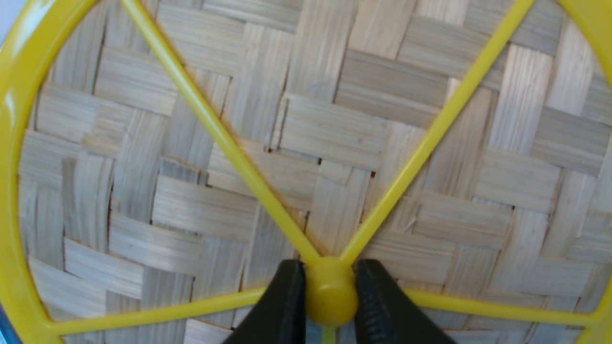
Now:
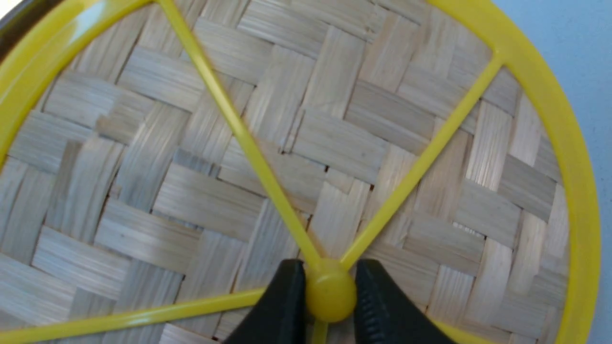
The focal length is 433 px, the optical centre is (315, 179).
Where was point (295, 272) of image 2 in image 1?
on the gripper
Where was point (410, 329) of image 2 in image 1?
on the gripper
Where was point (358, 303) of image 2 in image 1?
on the gripper
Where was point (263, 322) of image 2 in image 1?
on the gripper
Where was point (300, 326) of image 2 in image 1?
on the gripper
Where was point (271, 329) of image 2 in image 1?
on the gripper
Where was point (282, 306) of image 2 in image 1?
on the gripper
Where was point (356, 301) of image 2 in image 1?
on the gripper
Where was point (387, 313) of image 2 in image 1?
on the gripper
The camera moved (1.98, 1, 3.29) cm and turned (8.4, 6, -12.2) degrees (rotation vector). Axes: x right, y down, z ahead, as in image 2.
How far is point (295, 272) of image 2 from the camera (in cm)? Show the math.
In image 1: it moves with the camera, so can't triangulate
Estimated depth ~ 10.4 cm
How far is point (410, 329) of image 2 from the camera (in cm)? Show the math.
In image 1: it moves with the camera, so can't triangulate
Estimated depth ~ 8.0 cm
